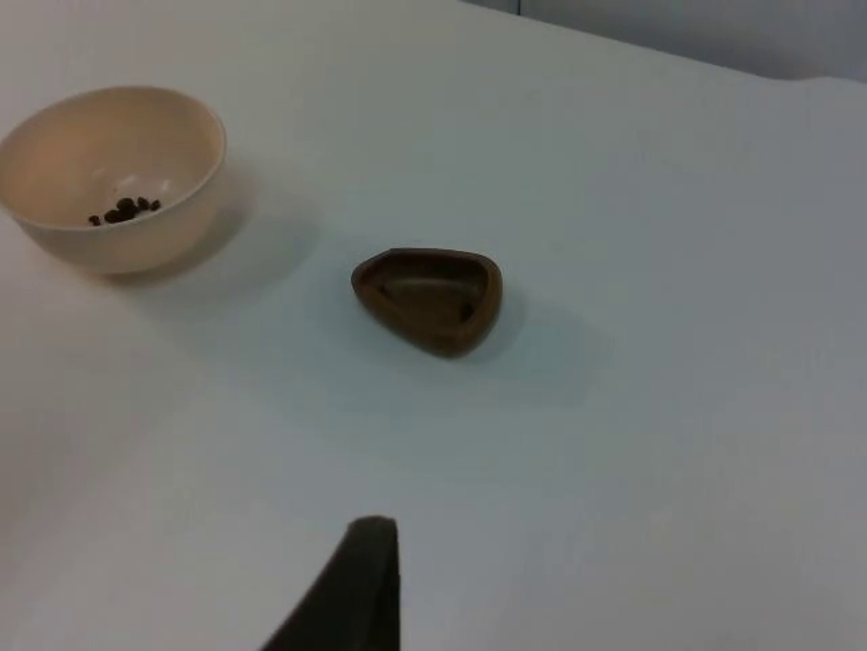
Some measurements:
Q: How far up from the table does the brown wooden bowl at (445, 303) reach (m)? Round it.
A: 0.03 meters.
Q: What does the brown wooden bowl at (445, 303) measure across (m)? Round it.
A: 0.09 meters.
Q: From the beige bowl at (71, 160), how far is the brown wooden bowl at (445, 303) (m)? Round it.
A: 0.28 meters.
